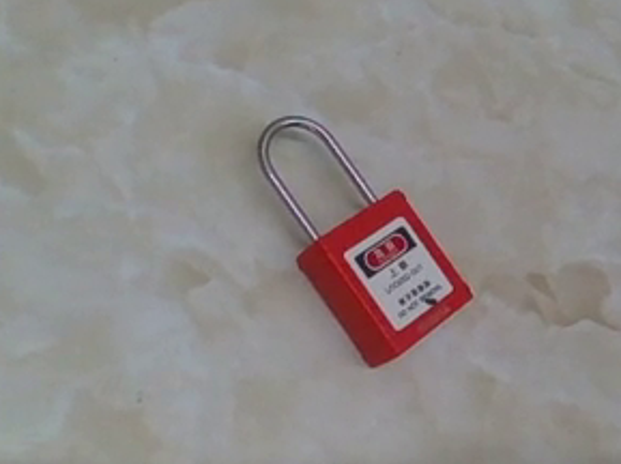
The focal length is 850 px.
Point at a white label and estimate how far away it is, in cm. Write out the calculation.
Location: (405, 280)
Opposite edges: (373, 235), (426, 311)
Apparent span = √((426 - 373)² + (311 - 235)²) = 93 px
Real span ≈ 3.0 cm
Depth = focal length × real span / apparent span = 850 × 3.0 / 93 = 27.4 cm
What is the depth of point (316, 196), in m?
0.293
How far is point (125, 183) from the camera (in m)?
0.264
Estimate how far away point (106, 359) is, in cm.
24.6
